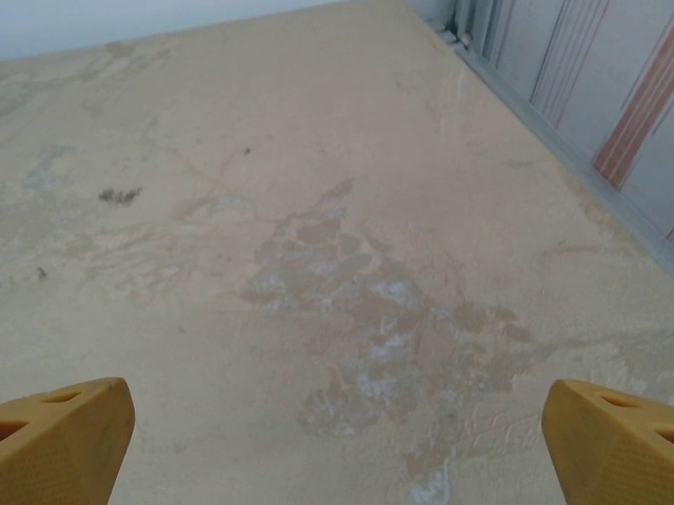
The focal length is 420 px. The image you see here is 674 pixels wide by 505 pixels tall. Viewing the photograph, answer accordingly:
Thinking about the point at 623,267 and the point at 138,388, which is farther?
the point at 623,267

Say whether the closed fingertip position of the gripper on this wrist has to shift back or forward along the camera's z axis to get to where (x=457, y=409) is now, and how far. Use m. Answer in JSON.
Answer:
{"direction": "forward", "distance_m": 0.102}

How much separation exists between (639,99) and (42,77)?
1.786 ft

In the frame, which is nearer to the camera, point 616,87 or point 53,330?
point 53,330

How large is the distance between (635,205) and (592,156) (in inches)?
2.28

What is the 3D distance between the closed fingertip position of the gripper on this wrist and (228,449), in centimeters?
12.4

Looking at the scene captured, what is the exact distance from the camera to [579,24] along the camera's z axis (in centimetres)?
34.1

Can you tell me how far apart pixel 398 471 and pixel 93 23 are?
0.54 meters

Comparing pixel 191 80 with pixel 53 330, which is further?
pixel 191 80

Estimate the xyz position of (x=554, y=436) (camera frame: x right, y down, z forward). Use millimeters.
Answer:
(48, 41, 90)

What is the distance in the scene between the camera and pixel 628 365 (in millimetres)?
204

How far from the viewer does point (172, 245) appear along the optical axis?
0.27 meters

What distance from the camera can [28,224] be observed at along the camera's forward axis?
290 millimetres

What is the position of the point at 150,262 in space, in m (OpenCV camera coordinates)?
(-0.117, 0.008, 0.263)

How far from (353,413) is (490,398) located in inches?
2.61

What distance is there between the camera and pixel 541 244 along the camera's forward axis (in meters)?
0.25

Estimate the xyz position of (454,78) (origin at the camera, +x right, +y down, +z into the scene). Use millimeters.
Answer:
(110, -157, 377)

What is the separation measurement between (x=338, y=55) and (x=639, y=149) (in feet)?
0.91

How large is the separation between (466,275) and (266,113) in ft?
0.73

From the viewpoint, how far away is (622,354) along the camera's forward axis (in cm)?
20.8

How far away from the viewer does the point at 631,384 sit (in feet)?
0.65

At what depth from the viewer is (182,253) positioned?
266 millimetres

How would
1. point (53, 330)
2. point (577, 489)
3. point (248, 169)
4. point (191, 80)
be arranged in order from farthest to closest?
1. point (191, 80)
2. point (248, 169)
3. point (53, 330)
4. point (577, 489)

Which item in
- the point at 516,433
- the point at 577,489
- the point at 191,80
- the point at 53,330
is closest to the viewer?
the point at 577,489

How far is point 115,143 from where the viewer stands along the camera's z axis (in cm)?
34.5

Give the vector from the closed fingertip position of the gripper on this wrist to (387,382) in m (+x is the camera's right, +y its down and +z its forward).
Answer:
(0.025, 0.032, 0.112)

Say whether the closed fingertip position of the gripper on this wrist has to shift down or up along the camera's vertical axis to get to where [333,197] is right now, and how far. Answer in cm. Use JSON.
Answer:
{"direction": "up", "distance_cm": 7.1}
